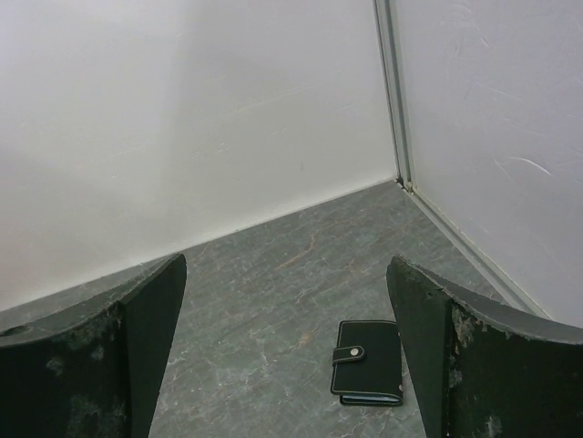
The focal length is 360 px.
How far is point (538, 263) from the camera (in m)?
0.443
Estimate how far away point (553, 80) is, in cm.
34.0
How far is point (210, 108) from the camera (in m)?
0.681
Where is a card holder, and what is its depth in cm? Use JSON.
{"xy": [367, 351], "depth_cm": 43.5}
